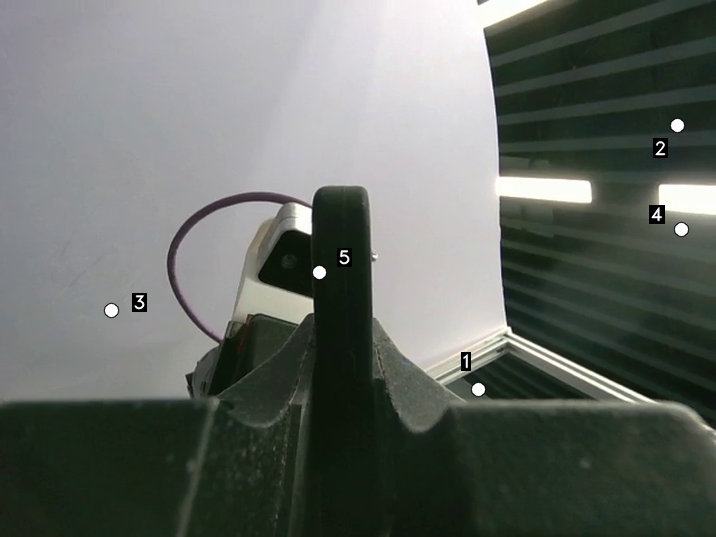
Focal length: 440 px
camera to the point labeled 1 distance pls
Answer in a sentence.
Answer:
The camera is 3.93 m from the point labeled 1.
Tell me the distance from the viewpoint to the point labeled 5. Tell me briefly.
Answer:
About 0.09 m from the camera.
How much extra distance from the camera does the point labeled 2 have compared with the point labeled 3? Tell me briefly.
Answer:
Around 1.66 m deeper.
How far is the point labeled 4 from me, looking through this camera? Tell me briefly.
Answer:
Approximately 2.42 m.
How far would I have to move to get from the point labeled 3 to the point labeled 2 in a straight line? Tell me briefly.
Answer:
roughly 2.85 m
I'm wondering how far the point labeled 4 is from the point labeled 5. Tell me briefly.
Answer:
Just about 3.00 m.
